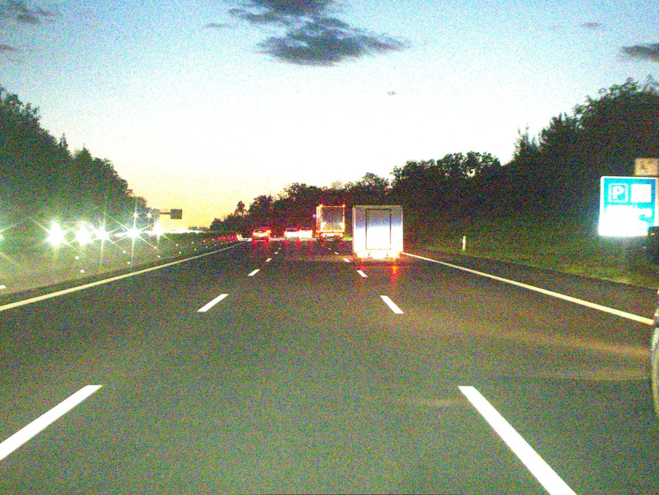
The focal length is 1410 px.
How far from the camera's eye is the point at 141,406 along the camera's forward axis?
12.0m

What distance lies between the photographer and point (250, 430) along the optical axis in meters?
10.6

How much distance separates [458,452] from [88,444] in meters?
2.58

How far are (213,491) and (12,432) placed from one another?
2.78 metres

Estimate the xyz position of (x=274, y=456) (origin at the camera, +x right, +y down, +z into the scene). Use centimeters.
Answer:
(-37, 138, 941)

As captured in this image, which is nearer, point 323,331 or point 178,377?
point 178,377

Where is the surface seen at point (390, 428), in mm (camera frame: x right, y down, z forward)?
(459, 1353, 10645)

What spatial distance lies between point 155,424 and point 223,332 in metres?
8.83

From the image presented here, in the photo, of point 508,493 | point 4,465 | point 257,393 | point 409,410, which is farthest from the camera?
point 257,393

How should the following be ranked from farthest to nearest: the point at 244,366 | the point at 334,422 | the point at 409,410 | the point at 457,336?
the point at 457,336, the point at 244,366, the point at 409,410, the point at 334,422

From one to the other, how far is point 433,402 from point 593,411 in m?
1.37

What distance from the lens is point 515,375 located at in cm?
1449

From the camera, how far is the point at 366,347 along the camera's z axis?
17.6 meters

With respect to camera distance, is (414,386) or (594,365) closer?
(414,386)

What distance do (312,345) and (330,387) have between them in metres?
4.59

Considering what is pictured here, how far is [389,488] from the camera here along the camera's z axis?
8204 millimetres

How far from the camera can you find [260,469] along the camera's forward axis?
877 centimetres

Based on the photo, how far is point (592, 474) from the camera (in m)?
8.74

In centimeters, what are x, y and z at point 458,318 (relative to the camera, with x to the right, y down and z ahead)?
(212, 116, 2328)

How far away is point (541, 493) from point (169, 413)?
3.97 metres

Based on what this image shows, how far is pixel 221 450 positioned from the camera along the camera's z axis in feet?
31.3

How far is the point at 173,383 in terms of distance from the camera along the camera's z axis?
13760mm

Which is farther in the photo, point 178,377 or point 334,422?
point 178,377
